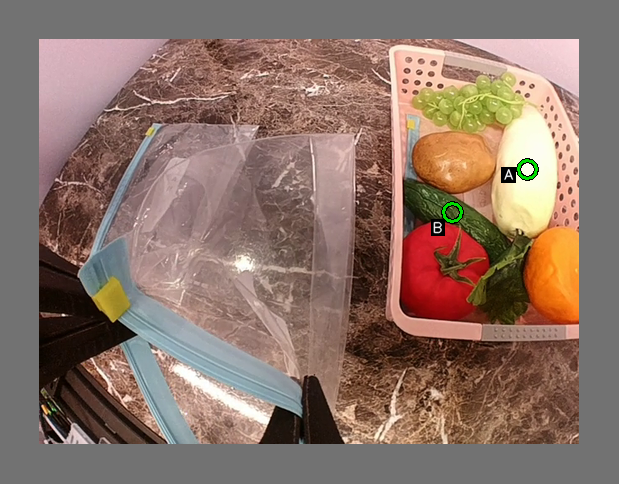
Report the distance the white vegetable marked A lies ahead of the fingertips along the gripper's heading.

14.2 cm

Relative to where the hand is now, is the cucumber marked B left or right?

right

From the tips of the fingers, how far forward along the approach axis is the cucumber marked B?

15.9 cm

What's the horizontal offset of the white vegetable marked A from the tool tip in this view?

19.8 cm right

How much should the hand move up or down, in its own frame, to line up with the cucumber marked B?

1.1 cm up

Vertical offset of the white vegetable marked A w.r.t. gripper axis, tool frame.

6.1 cm up

